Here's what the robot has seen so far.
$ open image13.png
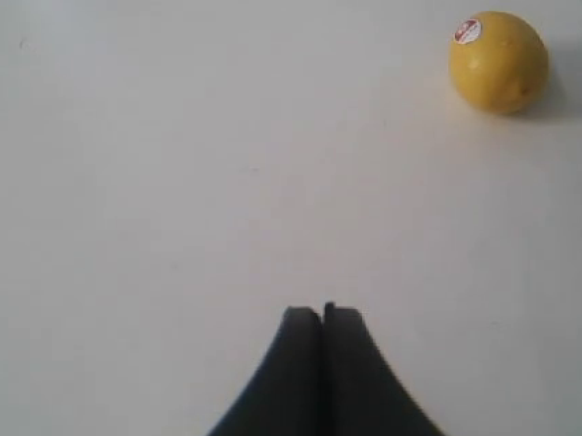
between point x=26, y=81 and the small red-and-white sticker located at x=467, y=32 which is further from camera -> point x=26, y=81
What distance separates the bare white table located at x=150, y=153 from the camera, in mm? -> 442 mm
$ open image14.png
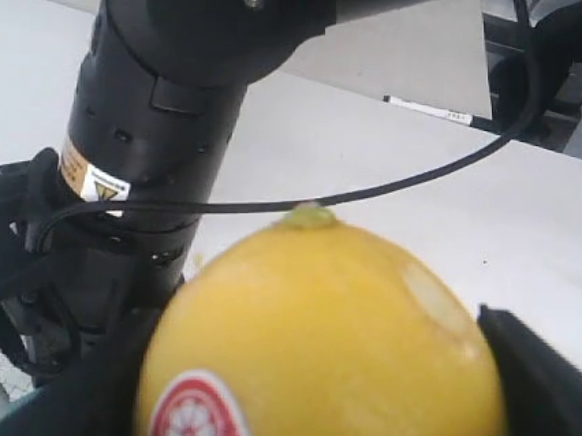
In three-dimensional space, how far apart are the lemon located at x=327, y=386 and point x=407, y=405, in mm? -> 10 mm
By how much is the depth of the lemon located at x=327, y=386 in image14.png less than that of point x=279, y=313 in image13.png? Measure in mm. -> 283 mm
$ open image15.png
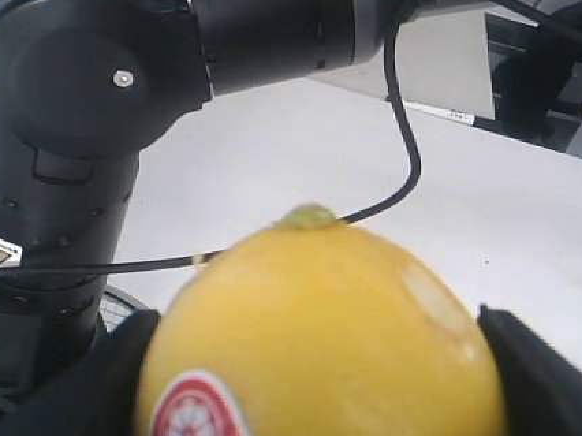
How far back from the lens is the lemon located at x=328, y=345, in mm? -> 86 mm
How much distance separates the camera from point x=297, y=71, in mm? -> 249 mm
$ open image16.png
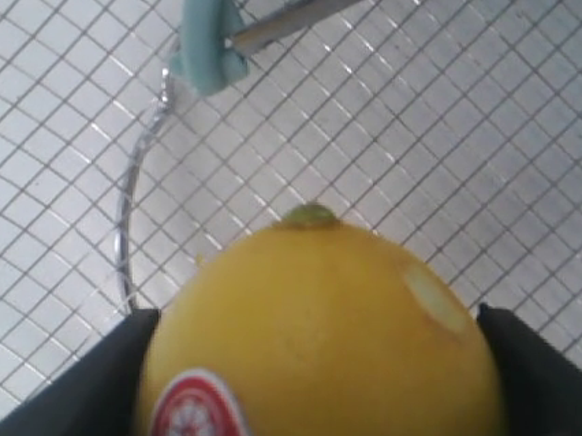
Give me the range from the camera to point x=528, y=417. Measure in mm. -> 92 mm
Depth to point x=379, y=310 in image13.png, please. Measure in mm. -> 356 mm
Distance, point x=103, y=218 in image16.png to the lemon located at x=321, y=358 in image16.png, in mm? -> 85 mm
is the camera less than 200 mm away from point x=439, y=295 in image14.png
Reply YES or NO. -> YES
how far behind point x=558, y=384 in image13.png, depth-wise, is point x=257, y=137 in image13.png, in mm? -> 113 mm
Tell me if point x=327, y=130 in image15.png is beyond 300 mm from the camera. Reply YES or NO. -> YES
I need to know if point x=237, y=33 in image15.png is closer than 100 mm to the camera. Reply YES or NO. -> NO
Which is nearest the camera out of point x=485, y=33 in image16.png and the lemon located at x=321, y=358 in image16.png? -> the lemon located at x=321, y=358 in image16.png
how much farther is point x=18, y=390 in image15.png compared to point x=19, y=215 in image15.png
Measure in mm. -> 51 mm
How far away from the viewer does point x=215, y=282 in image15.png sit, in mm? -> 97 mm
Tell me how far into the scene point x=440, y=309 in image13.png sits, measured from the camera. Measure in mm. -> 351 mm
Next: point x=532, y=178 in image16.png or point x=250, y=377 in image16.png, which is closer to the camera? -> point x=250, y=377 in image16.png
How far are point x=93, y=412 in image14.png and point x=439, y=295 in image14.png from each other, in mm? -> 48 mm
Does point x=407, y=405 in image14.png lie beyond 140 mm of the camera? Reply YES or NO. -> NO
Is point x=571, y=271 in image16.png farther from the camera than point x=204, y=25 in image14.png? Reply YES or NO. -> NO
